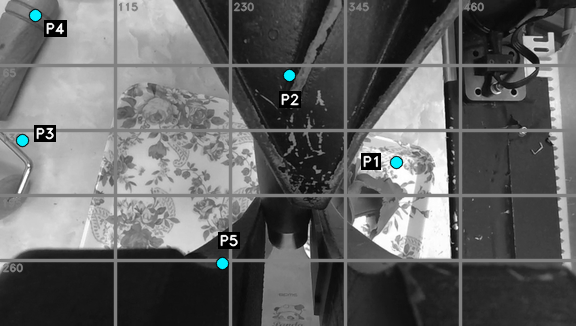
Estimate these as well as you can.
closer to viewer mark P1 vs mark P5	mark P5
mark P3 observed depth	25.5 centimeters
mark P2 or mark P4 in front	mark P2
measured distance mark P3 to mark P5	29.4 centimeters
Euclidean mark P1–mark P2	24.7 centimeters
